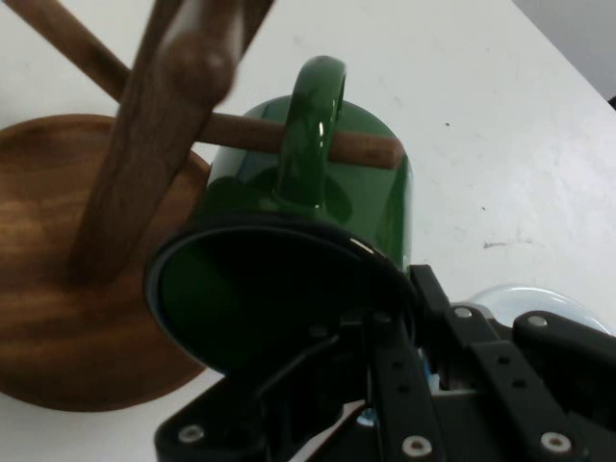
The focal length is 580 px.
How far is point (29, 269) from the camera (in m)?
0.261
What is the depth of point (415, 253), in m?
0.385
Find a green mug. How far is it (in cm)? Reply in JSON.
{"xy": [257, 276], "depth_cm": 22.0}
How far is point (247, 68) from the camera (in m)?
0.376
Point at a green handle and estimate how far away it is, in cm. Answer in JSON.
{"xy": [315, 105], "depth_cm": 15.6}
